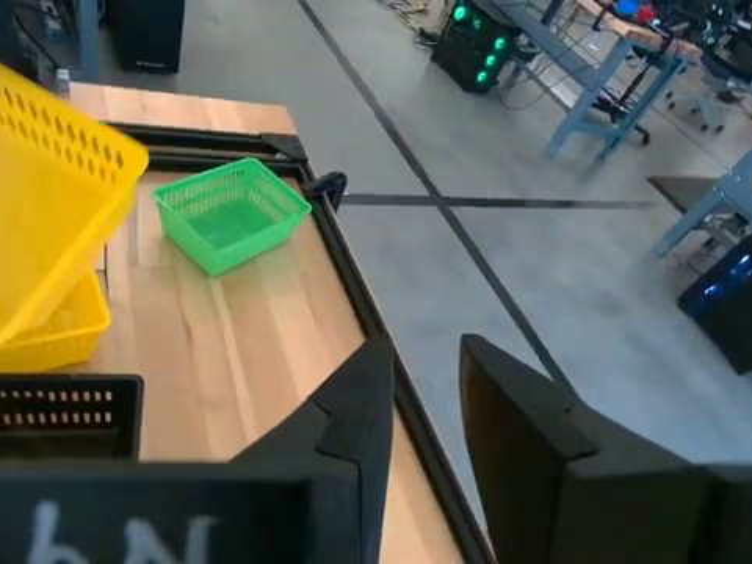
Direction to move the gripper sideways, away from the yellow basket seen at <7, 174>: right.
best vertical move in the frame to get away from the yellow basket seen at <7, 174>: down
